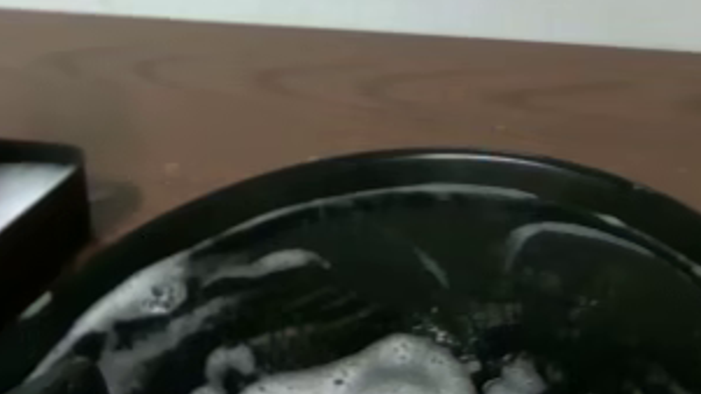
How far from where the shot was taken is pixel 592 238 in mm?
381

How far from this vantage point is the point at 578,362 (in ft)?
1.051

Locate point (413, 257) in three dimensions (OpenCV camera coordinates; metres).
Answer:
(0.033, 0.031, 0.391)

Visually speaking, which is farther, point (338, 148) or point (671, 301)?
point (338, 148)

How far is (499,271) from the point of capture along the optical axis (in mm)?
374

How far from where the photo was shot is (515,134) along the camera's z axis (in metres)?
0.492

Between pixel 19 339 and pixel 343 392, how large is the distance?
0.148m

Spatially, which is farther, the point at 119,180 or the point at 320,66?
the point at 320,66

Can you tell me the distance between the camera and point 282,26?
68.6 centimetres

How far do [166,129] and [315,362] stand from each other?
262mm

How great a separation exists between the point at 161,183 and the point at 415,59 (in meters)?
0.227

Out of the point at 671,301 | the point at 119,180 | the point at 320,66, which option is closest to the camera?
the point at 671,301

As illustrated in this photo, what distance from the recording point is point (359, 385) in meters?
0.335

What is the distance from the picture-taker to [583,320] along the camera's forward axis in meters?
0.339

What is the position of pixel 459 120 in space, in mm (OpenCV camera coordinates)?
(76, -53, 516)

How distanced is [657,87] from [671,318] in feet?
0.820

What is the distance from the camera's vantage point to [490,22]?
606 mm

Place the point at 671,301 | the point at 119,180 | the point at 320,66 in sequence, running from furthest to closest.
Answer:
1. the point at 320,66
2. the point at 119,180
3. the point at 671,301

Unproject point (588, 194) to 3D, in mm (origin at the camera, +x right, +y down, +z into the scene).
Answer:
(129, -1, 398)

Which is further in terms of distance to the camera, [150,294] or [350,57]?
[350,57]

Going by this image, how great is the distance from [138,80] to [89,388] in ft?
1.824

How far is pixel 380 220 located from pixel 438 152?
0.177ft

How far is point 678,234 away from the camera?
0.363 m
